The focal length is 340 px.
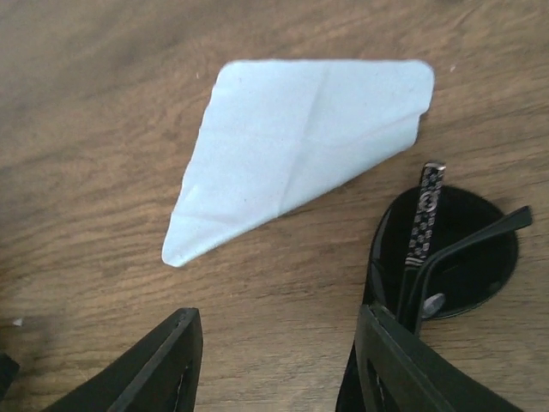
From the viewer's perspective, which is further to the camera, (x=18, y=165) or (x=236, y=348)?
(x=18, y=165)

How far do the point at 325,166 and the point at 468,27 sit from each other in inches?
4.03

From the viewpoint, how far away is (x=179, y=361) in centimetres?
8.0

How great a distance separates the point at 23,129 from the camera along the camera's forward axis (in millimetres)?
300

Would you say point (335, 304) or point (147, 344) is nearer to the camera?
point (147, 344)

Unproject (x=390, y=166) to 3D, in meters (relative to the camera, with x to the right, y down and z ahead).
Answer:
(0.059, -0.020, 0.168)

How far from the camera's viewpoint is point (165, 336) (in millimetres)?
75

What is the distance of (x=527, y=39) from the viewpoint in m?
0.159

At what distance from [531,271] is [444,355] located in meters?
0.049

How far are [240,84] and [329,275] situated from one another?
0.443ft

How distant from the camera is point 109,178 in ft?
0.792

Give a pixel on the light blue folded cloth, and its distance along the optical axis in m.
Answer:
(292, 146), 0.191 m

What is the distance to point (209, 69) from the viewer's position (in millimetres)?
233

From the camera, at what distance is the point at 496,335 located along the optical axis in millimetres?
134

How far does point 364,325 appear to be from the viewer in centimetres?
9.5

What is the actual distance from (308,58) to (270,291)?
14.0cm

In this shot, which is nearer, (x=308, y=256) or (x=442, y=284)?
(x=442, y=284)

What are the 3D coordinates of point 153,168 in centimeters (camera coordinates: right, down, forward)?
(-8.1, -2.5, 22.7)
